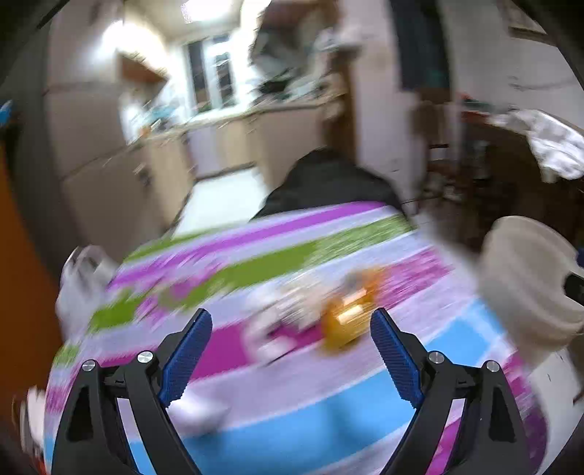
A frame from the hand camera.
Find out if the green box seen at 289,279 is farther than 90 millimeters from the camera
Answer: This photo doesn't show any green box.
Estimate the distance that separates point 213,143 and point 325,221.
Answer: 2744 millimeters
